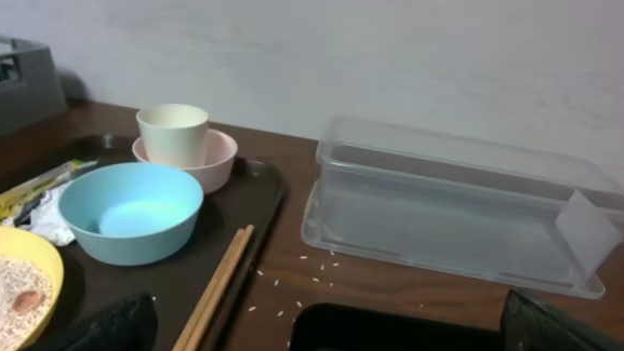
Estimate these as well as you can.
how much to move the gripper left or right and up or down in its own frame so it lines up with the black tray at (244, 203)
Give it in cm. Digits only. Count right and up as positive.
-9.4, -11.4
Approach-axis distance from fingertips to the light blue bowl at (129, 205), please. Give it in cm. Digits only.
24.7
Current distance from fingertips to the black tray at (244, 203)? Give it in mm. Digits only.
337
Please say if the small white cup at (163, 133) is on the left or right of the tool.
left
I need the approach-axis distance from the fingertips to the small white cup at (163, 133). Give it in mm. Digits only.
285
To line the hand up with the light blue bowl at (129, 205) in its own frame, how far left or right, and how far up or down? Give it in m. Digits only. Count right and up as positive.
-0.200, -0.090
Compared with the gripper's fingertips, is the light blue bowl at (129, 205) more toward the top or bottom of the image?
top
